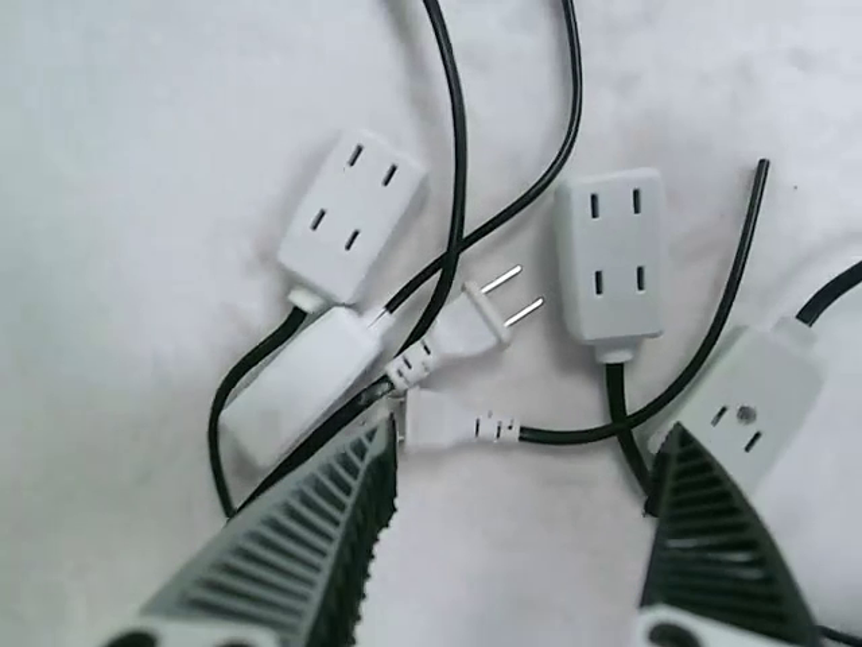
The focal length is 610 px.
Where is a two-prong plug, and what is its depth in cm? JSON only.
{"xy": [468, 329], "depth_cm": 18.1}
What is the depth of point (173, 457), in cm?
19.1
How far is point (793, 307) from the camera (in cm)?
17.8
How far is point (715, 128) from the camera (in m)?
0.173
